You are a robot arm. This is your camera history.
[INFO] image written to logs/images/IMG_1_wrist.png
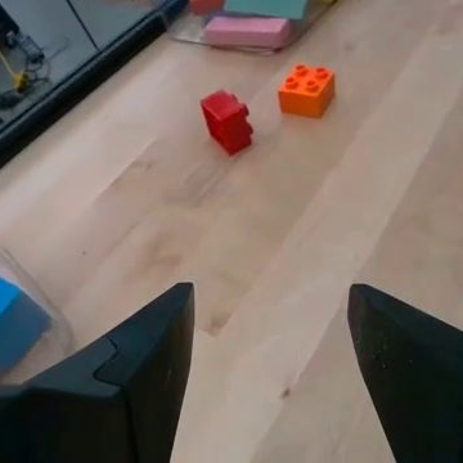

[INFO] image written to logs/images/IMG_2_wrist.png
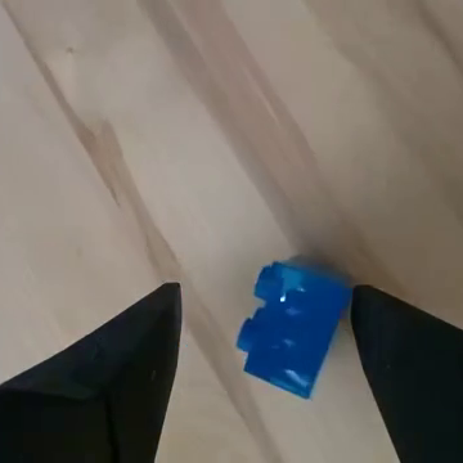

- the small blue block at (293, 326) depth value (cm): 11.7
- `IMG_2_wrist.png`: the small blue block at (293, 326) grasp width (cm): 2.3
